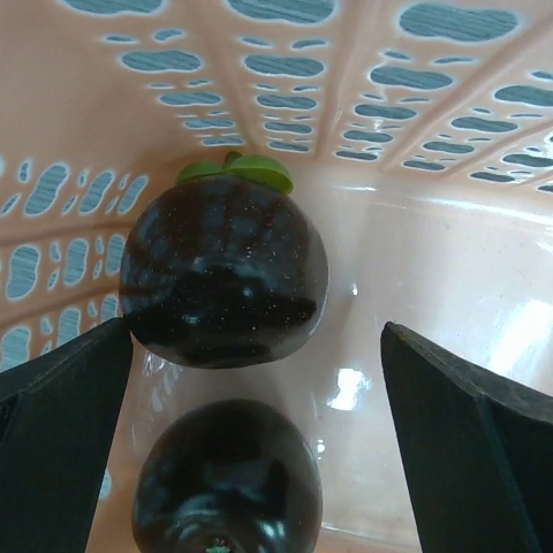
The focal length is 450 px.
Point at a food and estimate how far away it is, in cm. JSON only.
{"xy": [229, 483], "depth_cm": 13.4}
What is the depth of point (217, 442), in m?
0.14
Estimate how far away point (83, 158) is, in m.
0.11
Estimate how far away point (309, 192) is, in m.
0.17
